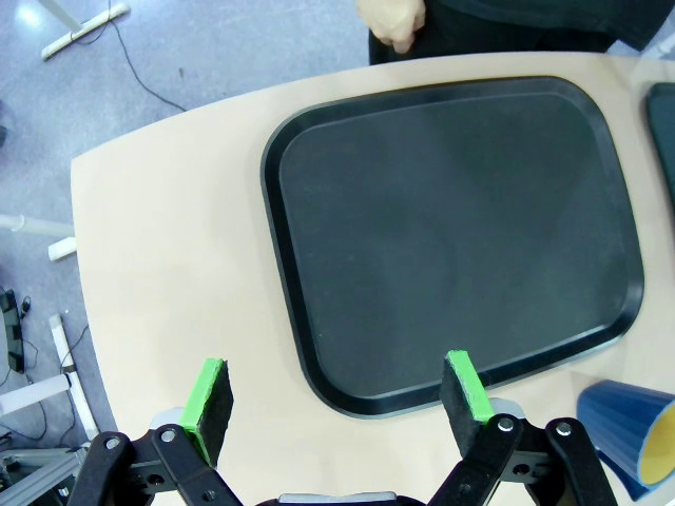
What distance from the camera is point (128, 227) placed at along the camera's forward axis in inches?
12.56

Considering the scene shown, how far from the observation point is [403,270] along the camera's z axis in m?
0.311

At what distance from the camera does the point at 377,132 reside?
316 millimetres

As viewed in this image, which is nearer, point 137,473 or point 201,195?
point 137,473

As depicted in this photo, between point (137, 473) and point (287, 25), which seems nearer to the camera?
point (137, 473)

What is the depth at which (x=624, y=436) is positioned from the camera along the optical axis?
218 millimetres

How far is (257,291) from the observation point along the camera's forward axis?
315mm

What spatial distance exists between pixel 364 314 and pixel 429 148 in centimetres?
15.3

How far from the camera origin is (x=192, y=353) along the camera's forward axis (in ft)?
1.027

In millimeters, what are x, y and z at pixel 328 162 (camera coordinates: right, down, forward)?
(-7, -81, 316)

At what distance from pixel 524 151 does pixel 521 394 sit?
225mm

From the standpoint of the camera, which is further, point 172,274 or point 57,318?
point 57,318

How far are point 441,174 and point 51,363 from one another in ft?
5.212

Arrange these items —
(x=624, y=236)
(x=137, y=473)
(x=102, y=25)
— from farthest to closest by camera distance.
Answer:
(x=102, y=25), (x=624, y=236), (x=137, y=473)

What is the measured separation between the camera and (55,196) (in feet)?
4.064

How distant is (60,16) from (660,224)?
2042 millimetres

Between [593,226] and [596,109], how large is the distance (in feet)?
0.403

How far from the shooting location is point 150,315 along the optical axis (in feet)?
1.033

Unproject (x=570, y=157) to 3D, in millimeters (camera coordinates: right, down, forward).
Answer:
(227, -99, 315)

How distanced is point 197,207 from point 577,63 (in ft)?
1.392

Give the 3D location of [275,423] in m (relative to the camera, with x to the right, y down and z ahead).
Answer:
(-0.053, 0.143, 0.309)

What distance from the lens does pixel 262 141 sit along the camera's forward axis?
1.054 ft

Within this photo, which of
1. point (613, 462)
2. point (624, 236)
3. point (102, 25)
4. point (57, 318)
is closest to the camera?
point (613, 462)
